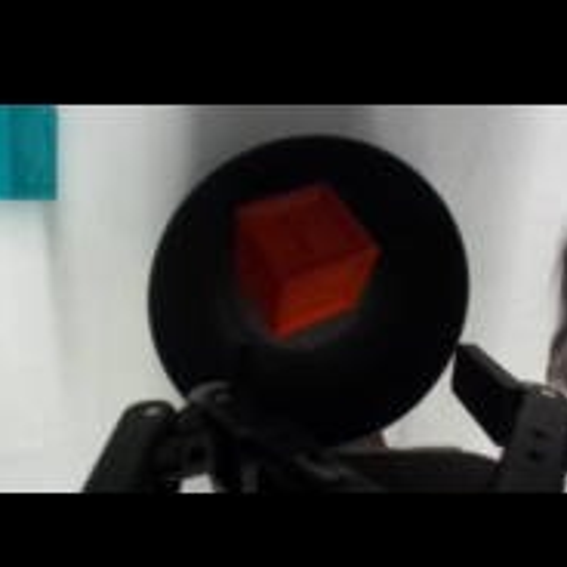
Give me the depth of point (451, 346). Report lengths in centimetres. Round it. roughly 22 centimetres
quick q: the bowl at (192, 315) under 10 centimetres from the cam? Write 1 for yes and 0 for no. 0
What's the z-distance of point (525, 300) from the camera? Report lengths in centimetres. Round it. roughly 28 centimetres
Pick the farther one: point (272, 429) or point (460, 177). point (460, 177)
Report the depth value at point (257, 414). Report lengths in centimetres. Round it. roughly 10 centimetres
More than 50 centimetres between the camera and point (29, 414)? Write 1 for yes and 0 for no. 0
